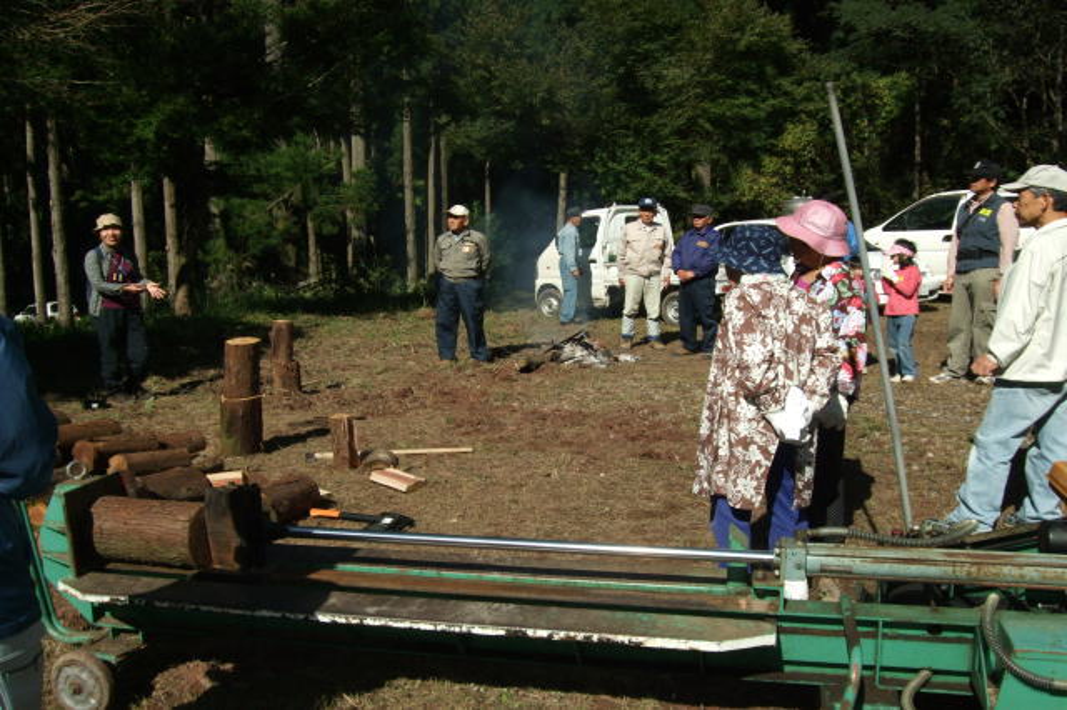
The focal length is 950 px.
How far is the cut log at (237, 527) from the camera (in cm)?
375.2
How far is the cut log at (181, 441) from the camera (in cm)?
688.3
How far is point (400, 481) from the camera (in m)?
6.559
